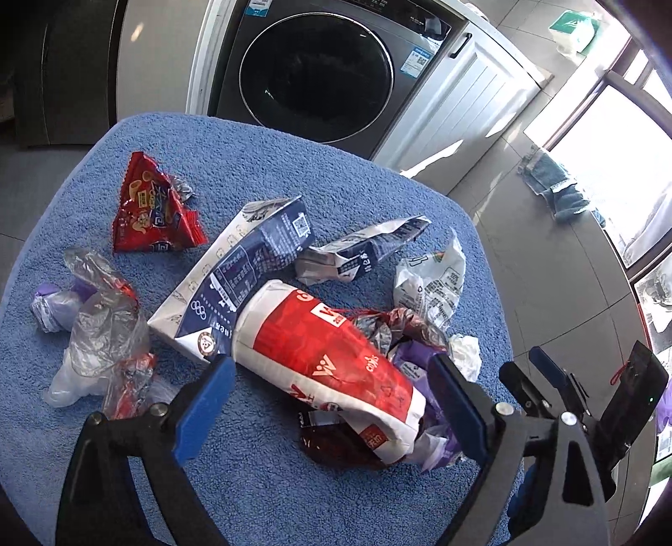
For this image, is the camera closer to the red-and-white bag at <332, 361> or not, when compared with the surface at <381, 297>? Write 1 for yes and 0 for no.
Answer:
1
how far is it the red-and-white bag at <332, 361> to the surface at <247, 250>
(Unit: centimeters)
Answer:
My estimate is 8.1 cm.
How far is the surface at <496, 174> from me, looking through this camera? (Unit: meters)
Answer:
Approximately 0.795 m.
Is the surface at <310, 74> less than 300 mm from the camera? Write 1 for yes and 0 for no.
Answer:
0
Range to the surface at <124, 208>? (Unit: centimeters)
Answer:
Looks like 13.6 cm.
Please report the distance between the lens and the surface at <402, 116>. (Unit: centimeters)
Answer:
75.6 cm.
